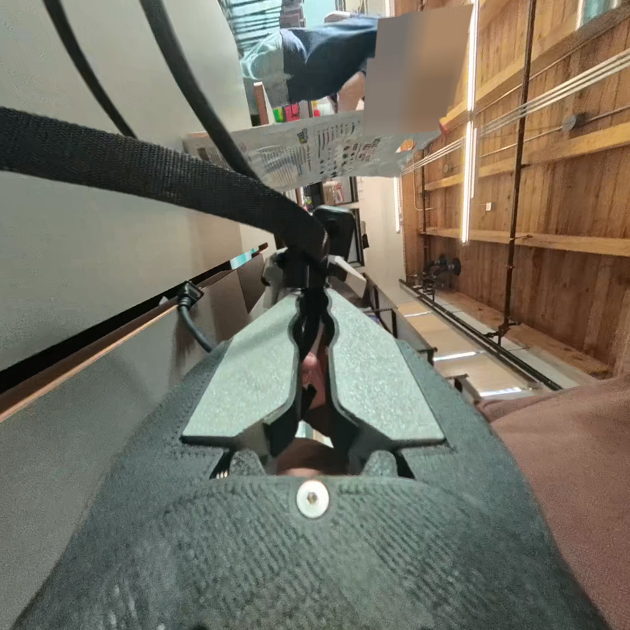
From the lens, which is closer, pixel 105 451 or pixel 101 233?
pixel 105 451

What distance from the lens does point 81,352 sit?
179 mm

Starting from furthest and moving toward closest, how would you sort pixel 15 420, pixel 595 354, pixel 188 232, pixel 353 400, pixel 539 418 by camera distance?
pixel 595 354 → pixel 188 232 → pixel 539 418 → pixel 15 420 → pixel 353 400

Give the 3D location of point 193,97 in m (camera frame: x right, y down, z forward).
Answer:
(-0.039, -0.070, 0.085)

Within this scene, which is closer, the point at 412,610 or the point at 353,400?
the point at 412,610

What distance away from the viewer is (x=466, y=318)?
4333 millimetres

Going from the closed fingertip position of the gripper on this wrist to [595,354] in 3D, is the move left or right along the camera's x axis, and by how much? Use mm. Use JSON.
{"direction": "right", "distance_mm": 2840}

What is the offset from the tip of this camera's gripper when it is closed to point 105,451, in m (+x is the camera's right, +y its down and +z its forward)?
(-0.138, 0.105, 0.022)

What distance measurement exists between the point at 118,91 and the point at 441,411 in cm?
35.2

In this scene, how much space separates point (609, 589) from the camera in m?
0.140

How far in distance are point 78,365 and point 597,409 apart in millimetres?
419

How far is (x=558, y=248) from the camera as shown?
2.582m

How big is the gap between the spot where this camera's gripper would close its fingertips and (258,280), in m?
0.514

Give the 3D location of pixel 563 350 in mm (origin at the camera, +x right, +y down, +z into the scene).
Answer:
(2732, 391, 2905)

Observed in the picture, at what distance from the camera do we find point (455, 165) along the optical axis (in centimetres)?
453.2

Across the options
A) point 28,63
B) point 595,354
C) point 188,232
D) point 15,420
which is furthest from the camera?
point 595,354

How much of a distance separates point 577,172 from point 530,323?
1.776 metres

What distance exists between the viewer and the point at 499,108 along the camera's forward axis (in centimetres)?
333.3

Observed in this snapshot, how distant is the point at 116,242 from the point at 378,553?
25.6 centimetres

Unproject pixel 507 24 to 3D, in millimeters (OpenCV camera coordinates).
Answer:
(2255, -3401, 3097)

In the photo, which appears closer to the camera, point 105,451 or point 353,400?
point 353,400

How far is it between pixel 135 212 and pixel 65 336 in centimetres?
13.2

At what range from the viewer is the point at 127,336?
210 millimetres

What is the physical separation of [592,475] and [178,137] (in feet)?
1.712

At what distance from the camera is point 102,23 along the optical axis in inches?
9.03

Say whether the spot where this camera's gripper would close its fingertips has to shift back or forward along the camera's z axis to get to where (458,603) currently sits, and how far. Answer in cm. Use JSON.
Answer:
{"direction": "back", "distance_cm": 11.4}

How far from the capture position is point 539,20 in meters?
2.678
